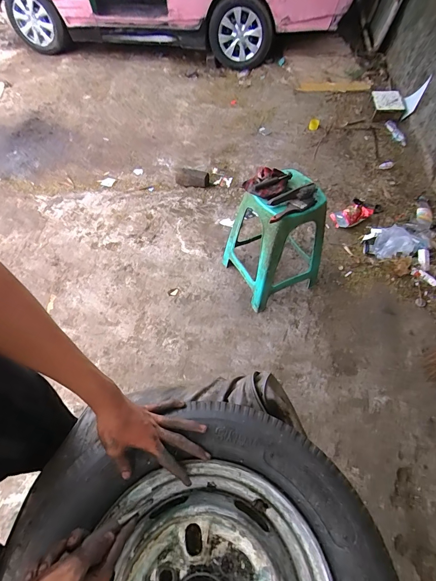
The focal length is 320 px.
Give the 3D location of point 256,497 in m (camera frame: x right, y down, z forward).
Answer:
(0.057, 0.307, 0.472)

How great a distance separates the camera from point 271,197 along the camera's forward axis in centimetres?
108.5

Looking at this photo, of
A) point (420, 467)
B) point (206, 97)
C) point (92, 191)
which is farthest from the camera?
point (206, 97)

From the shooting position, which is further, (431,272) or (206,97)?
(206,97)

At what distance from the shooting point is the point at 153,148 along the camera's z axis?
2220 millimetres

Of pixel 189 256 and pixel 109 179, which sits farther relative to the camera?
pixel 109 179

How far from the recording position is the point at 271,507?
1.519 ft

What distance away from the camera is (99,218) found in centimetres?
172.9

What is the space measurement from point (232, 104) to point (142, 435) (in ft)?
8.16

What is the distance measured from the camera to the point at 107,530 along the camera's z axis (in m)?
0.39

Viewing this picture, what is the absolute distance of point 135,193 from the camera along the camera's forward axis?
1981 mm

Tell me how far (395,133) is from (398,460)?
6.417ft

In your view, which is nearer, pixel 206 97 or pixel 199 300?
pixel 199 300

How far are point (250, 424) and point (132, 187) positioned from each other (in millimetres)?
1848

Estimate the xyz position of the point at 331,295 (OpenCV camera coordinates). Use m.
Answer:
(0.510, 0.024, 1.427)

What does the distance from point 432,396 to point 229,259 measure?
0.97 metres

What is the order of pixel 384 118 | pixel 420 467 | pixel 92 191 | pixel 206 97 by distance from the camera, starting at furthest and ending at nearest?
pixel 206 97 → pixel 384 118 → pixel 92 191 → pixel 420 467

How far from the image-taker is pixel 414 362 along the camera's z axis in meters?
1.26

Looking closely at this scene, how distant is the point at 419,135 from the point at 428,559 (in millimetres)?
2152

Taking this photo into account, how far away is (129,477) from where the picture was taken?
17.86 inches

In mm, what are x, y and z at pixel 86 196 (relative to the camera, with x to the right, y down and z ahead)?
(-792, -563, 1910)

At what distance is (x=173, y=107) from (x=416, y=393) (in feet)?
8.07

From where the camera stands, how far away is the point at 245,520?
433mm
